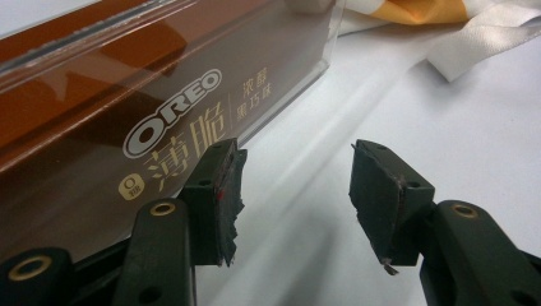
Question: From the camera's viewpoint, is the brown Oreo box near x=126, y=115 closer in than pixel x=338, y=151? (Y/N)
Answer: Y

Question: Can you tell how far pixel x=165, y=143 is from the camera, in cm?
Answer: Approximately 9.6 cm

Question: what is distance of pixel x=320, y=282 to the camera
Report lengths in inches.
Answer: Approximately 4.1 in

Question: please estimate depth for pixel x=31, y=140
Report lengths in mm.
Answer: Approximately 61 mm

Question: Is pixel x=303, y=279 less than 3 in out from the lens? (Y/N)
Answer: N

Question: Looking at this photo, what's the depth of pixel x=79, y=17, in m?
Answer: Approximately 0.091 m

